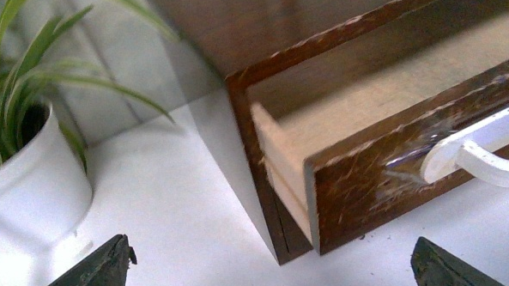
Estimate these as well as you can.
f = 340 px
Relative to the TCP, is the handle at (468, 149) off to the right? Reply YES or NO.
YES
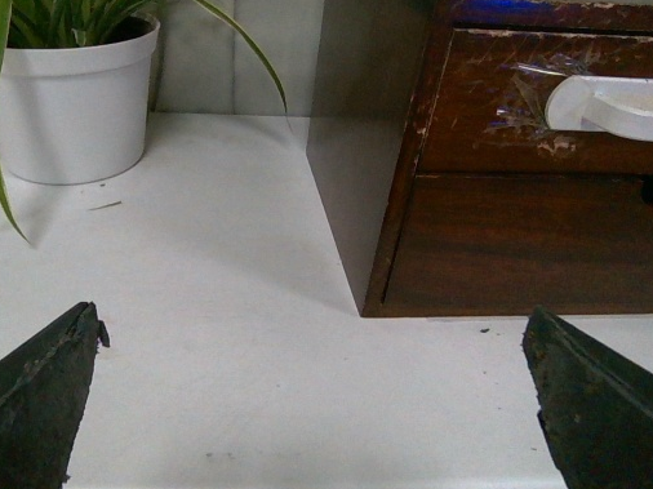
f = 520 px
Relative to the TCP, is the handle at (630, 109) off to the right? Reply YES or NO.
YES
